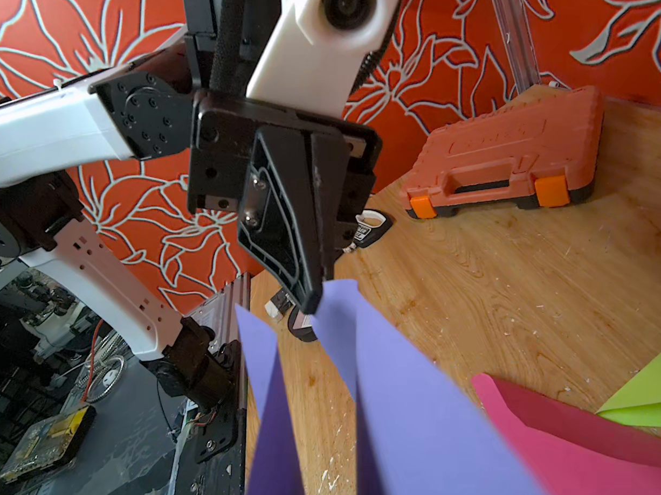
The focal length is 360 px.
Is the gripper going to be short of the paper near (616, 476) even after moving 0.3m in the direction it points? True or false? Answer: False
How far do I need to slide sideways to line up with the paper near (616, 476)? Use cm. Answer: Right by 22.1cm
